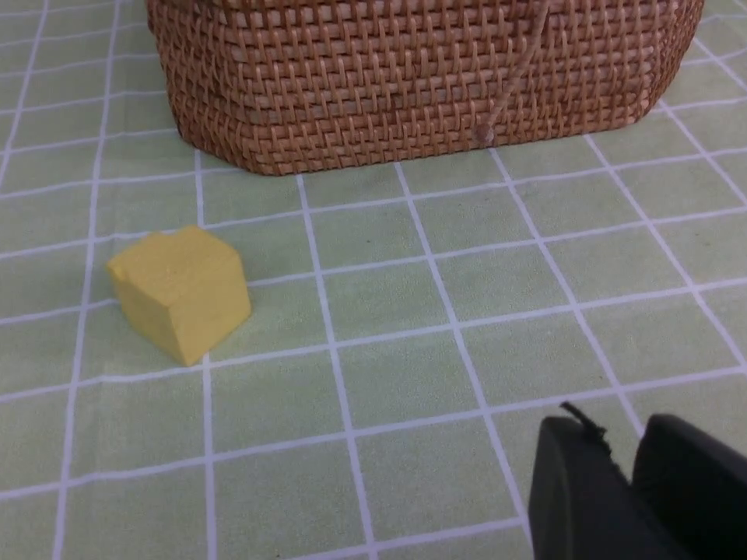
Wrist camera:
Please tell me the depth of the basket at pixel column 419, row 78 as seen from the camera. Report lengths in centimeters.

Depth: 31.1 centimeters.

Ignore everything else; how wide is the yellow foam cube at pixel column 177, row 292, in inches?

Roughly 2.0 inches.

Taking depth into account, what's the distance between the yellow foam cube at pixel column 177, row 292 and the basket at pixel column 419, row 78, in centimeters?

That's roughly 14.9 centimeters.

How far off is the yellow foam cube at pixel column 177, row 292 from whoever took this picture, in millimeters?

Looks like 242 millimeters.

